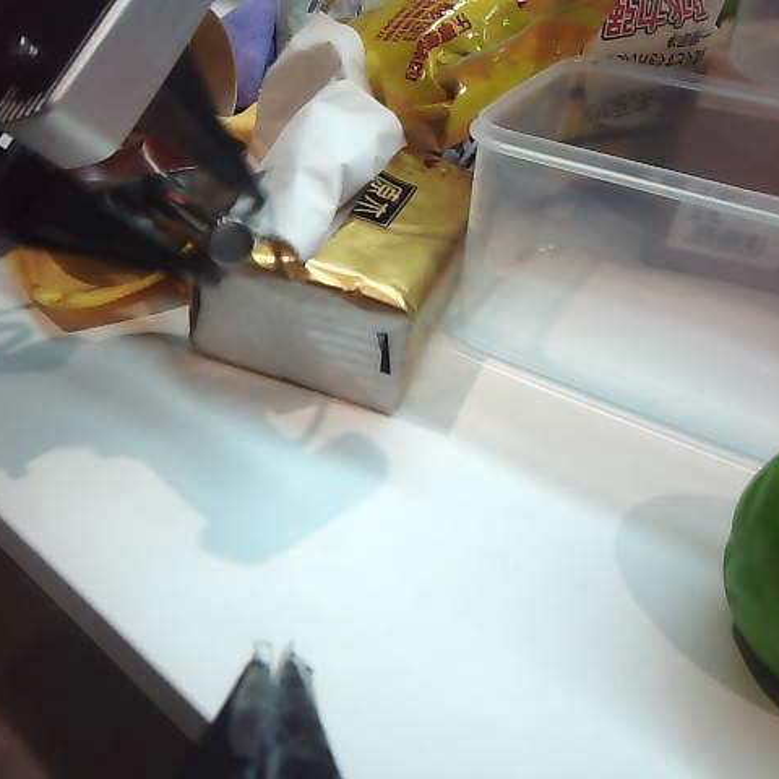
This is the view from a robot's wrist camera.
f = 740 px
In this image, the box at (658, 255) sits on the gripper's right.
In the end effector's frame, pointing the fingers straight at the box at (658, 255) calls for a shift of 0.124 m right and 0.021 m down.
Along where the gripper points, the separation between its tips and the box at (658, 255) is 0.201 m.
